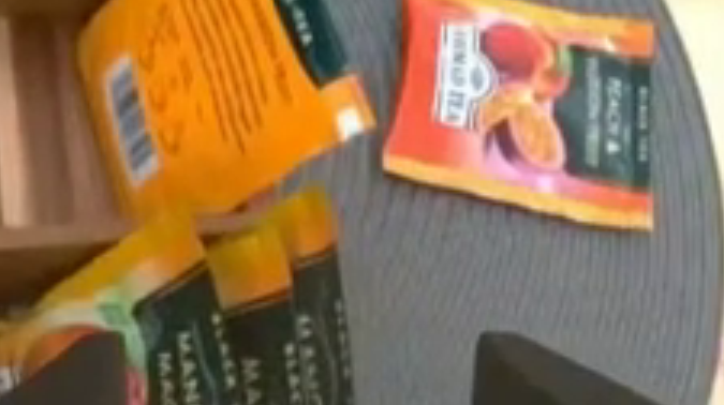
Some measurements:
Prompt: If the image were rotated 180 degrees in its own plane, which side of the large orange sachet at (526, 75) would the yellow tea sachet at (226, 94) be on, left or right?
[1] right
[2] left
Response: 1

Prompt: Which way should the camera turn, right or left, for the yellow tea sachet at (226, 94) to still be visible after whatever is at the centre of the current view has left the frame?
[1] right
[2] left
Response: 2

